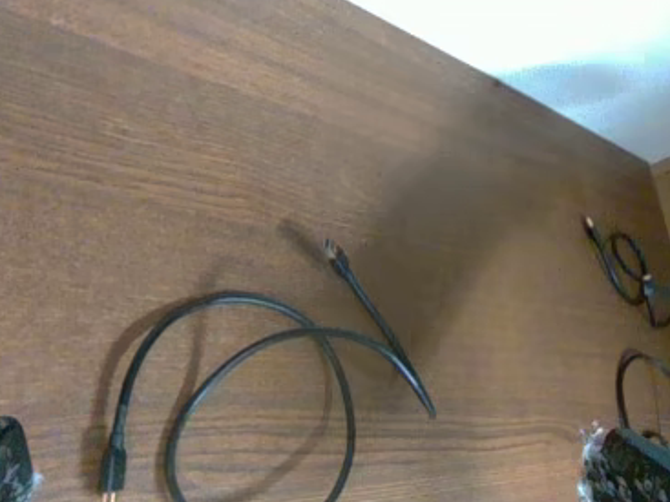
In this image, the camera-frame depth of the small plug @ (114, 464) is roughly 30.8 cm.
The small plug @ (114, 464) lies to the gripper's left.
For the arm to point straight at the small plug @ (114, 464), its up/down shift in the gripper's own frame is 16.5 cm down.
